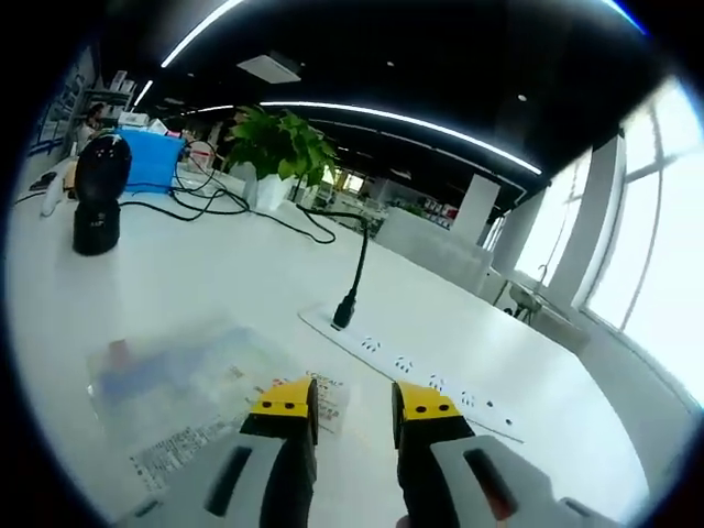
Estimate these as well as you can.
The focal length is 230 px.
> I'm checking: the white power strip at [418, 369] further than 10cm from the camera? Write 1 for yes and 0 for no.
1
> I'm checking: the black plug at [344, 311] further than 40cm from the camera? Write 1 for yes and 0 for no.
0
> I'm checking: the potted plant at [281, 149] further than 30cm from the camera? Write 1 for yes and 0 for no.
1
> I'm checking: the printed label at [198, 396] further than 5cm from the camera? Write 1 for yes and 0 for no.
1
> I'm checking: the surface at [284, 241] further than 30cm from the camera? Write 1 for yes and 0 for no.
1
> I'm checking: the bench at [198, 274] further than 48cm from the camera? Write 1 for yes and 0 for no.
0
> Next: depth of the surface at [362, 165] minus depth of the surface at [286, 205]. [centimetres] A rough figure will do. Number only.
395
